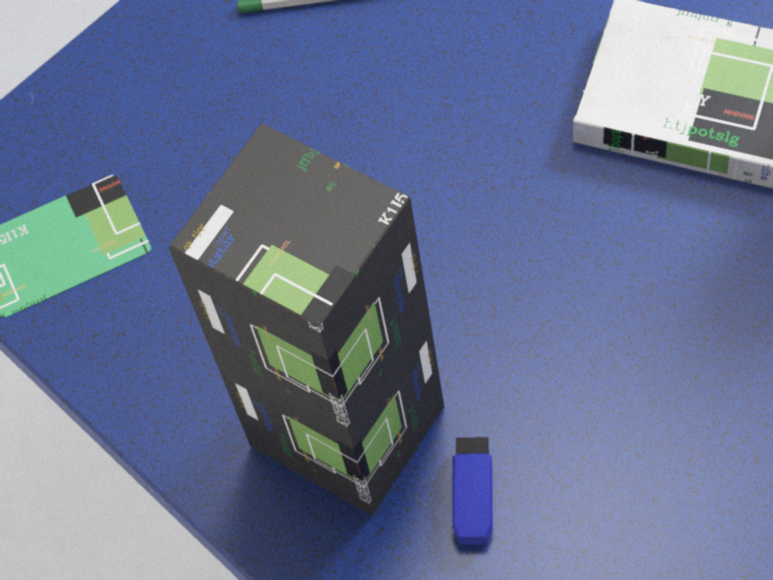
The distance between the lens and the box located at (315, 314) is 71 centimeters.
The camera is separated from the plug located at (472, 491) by 87 centimeters.
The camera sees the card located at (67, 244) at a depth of 97 centimeters.
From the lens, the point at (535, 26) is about 101 centimeters away.
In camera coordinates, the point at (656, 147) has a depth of 95 centimeters.
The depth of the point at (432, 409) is 89 centimeters.
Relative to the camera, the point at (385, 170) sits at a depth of 98 centimeters.
